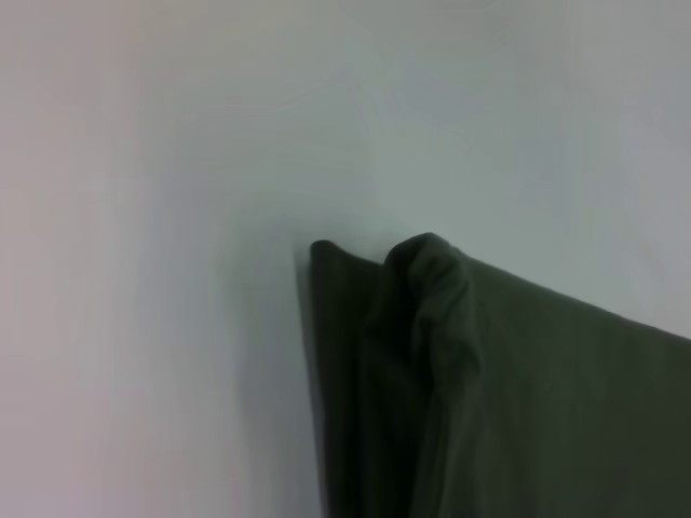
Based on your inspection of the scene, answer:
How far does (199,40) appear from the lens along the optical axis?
275 millimetres

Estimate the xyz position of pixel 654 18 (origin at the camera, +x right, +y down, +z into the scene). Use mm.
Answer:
(345, -266, 722)

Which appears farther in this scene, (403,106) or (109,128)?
(403,106)

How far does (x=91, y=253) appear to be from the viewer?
0.666 ft

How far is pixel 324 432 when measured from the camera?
0.744 ft

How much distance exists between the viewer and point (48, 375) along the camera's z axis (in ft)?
0.596

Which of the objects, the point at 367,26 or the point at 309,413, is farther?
the point at 367,26

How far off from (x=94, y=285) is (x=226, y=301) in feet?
0.145

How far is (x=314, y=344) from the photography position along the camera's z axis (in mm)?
241

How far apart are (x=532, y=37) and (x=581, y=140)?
0.090 m

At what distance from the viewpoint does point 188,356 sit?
0.208 metres

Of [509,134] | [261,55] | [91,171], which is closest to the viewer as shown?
[91,171]

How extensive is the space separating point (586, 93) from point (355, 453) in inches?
15.39

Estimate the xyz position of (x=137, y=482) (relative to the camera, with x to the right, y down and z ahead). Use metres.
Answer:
(-0.055, 0.061, 0.183)

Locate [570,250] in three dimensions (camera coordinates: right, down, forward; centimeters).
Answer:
(13.6, -0.7, 38.5)

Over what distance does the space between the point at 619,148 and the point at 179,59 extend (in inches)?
14.24

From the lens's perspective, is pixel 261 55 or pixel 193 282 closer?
pixel 193 282

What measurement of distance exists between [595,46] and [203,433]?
505 millimetres

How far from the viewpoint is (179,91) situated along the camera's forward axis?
0.255 meters

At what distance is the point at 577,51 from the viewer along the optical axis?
1.755ft

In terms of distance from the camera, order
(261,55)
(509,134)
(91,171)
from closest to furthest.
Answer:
(91,171) → (261,55) → (509,134)

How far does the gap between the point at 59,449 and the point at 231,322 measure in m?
0.067

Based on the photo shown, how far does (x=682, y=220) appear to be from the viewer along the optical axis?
20.24 inches
